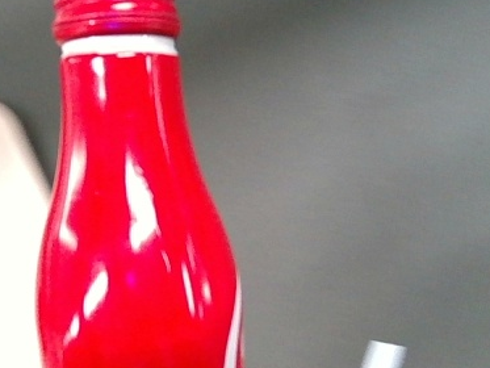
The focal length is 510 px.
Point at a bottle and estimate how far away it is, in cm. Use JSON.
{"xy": [139, 292], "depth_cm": 10.0}
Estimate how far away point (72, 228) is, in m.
0.103
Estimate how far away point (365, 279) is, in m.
0.341
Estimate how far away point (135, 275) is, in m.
0.100
